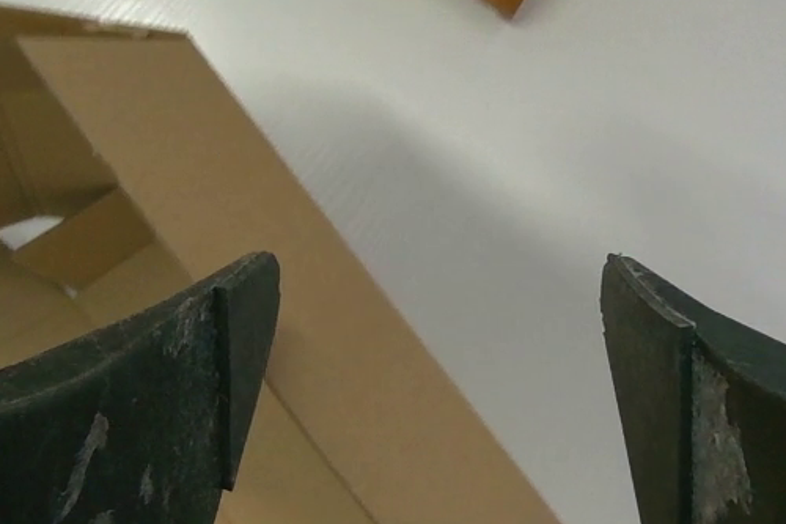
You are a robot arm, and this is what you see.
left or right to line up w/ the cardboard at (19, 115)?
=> Left.
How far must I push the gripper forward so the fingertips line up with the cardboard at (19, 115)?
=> About 0.091m.
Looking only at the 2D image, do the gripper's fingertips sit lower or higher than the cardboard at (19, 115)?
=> Lower.
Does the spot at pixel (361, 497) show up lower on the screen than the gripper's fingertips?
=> Yes.
